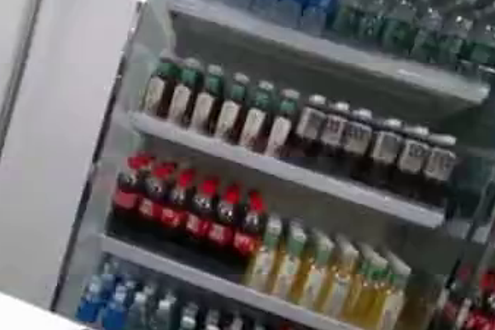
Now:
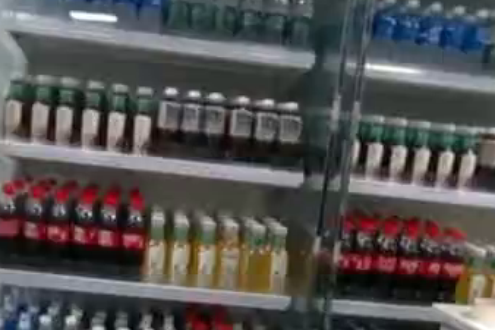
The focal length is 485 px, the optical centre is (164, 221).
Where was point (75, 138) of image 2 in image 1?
[210, 127]
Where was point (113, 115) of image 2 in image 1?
[253, 111]
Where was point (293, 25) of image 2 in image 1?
[471, 52]
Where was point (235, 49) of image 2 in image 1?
[398, 67]
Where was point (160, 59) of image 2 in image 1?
[314, 64]
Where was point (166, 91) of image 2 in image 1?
[312, 98]
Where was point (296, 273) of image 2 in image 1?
[410, 319]
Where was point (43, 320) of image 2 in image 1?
[138, 297]
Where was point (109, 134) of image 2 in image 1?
[244, 129]
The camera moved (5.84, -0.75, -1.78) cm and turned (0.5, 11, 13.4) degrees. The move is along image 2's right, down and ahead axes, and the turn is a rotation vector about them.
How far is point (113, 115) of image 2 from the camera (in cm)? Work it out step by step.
Match in image 1: (253, 111)
Lens distortion: small
Without the rotation = (253, 111) rotated by (-0.5, -11, -13.4) degrees = (133, 110)
Parallax in x = 133 − 113 = 20 px
Pixels from centre = 133 − 164 = -31 px
Depth = (focal length × move right − pixels from centre × move ahead) ÷ parallax = (485 × 5.84 − (-31) × (-1.78)) ÷ 20 = (2832.4 − 55.18) ÷ 20 = 2777.22 ÷ 20 = 138.9 cm
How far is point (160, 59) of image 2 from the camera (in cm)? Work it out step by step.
Match in image 1: (314, 64)
Lens distortion: small
Without the rotation = (314, 64) rotated by (-0.5, -11, -13.4) degrees = (179, 55)
Parallax in x = 179 − 160 = 19 px
Pixels from centre = 179 − 164 = 15 px
Depth = (focal length × move right − pixels from centre × move ahead) ÷ parallax = (485 × 5.84 − 15 × (-1.78)) ÷ 19 = (2832.4 − (-26.7)) ÷ 19 = 2859.1 ÷ 19 = 150.5 cm
